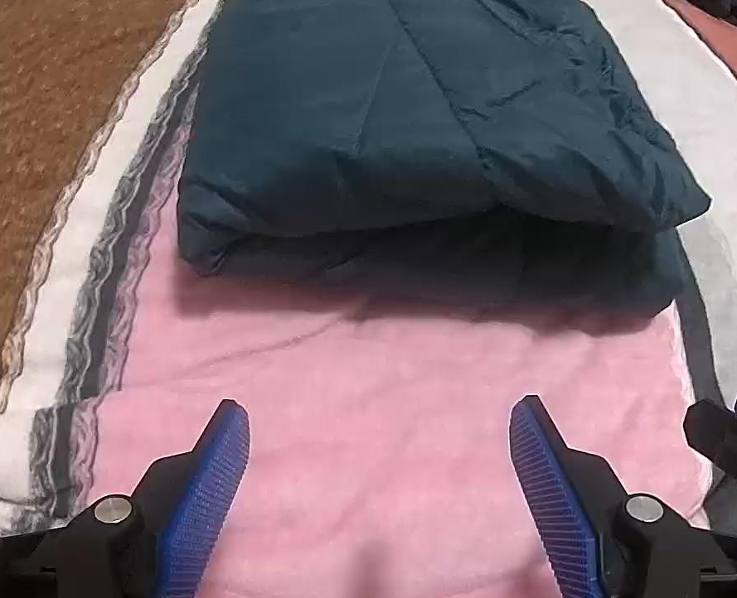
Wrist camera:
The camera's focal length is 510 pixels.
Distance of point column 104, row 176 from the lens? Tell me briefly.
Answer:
It's roughly 28.5cm from the lens.
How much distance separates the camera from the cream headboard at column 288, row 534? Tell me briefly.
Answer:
I don't see the cream headboard anywhere in the frame.
